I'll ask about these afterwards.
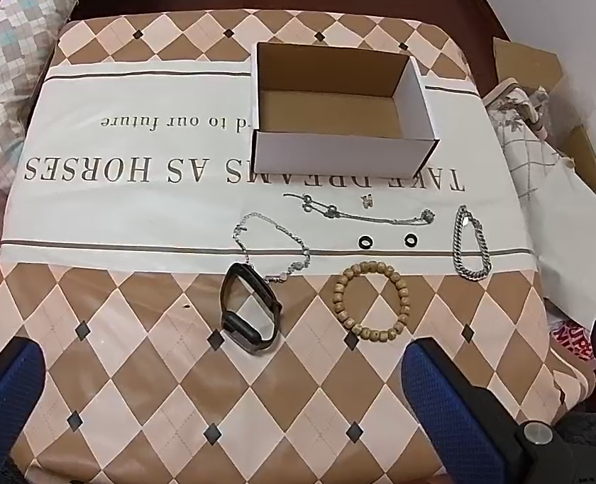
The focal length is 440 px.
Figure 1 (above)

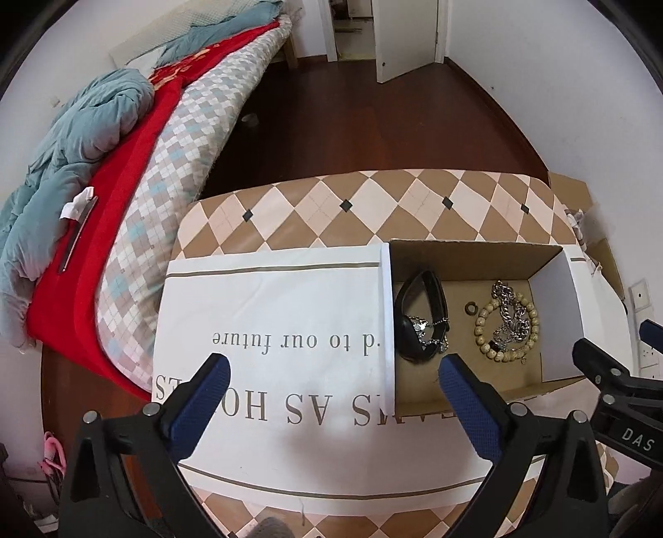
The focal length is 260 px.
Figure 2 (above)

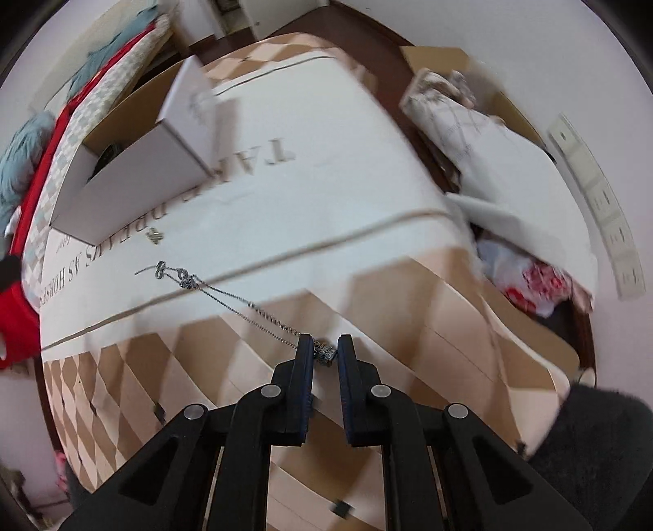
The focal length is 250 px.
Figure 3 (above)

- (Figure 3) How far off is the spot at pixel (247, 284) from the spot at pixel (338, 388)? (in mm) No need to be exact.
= 82
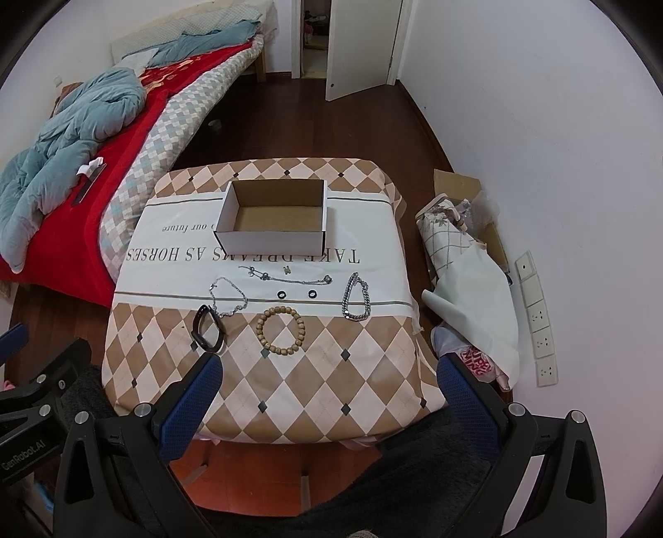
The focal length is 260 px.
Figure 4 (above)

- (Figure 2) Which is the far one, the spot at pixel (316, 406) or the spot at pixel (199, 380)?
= spot at pixel (316, 406)
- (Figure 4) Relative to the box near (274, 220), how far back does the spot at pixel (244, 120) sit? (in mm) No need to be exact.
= 913
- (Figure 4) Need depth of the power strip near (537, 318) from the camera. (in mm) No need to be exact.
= 613
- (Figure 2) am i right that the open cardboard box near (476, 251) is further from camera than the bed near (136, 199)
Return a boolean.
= false
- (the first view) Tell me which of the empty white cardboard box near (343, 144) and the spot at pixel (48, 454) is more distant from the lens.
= empty white cardboard box near (343, 144)
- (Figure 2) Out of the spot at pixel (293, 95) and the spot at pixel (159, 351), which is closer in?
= spot at pixel (159, 351)
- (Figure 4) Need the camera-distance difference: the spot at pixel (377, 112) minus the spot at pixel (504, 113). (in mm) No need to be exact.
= 854
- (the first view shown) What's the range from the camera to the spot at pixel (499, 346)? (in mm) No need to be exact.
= 407
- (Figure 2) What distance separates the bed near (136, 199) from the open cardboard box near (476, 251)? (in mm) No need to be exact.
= 483
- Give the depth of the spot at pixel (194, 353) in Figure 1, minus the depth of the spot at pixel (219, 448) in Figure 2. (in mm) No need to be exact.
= 167
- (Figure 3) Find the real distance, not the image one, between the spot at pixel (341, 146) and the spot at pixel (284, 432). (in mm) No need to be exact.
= 174
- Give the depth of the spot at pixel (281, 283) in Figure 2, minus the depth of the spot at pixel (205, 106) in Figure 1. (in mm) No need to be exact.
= -210
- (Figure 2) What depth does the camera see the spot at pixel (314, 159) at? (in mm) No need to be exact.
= 957
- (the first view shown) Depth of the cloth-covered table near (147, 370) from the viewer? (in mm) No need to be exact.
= 349
